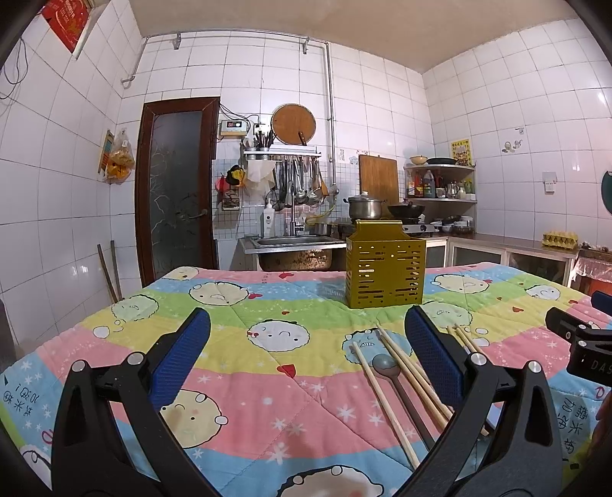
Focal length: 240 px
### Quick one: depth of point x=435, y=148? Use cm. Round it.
Roughly 225 cm

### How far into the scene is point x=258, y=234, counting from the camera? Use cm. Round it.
Roughly 174 cm

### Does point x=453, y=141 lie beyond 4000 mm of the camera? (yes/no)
No

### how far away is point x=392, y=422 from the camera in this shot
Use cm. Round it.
Roughly 15 cm

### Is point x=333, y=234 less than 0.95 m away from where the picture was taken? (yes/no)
No

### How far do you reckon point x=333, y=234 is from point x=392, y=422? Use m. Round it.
Roughly 1.64 m

